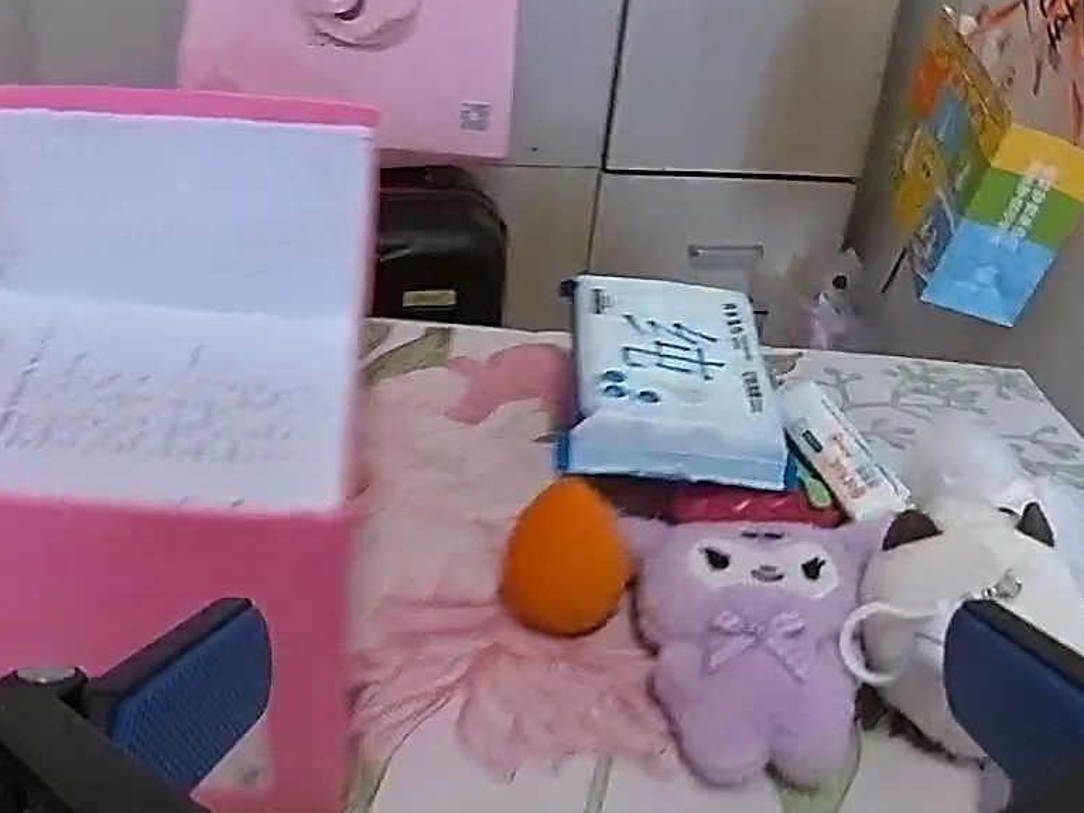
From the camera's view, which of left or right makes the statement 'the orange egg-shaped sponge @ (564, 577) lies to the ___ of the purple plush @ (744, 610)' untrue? Right
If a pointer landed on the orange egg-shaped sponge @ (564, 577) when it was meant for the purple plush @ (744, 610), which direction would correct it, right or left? Right
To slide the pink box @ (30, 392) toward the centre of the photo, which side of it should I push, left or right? Left
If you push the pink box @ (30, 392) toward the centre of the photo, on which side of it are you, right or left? Left
